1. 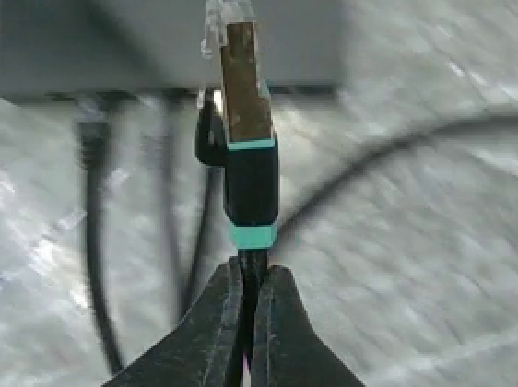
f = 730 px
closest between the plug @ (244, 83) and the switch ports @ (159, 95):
The plug
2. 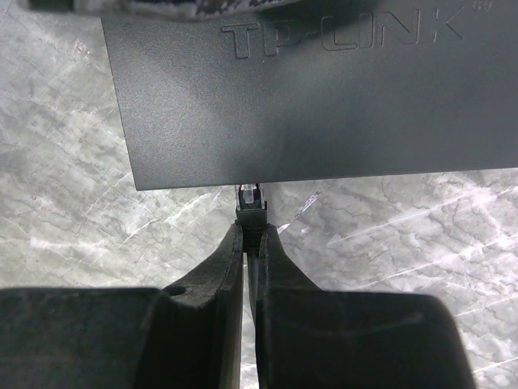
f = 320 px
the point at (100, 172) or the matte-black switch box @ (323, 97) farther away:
The point at (100, 172)
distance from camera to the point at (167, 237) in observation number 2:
0.157 meters
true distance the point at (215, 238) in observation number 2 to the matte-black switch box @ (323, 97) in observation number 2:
0.085 meters
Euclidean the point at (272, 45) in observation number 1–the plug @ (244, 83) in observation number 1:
0.213 meters
